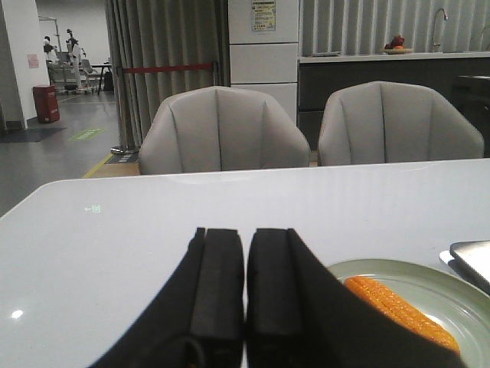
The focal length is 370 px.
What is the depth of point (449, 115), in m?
1.125
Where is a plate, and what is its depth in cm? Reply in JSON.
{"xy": [449, 300], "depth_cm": 39.9}
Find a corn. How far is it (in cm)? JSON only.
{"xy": [366, 287], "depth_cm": 37.2}
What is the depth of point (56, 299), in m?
0.444
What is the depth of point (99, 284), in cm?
47.0
